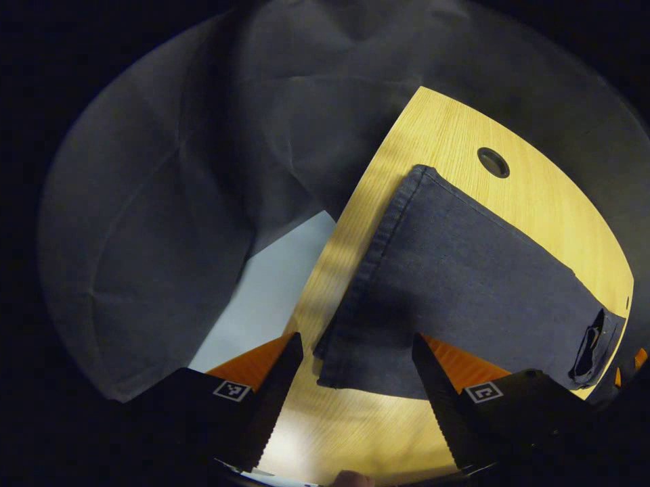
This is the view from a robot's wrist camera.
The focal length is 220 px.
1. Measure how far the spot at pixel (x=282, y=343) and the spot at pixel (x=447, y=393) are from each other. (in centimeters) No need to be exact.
10cm.
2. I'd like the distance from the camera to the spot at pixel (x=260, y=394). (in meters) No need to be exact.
0.07m.
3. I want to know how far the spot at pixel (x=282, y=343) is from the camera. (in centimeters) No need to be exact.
12cm.
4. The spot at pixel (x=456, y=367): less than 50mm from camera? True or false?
False.
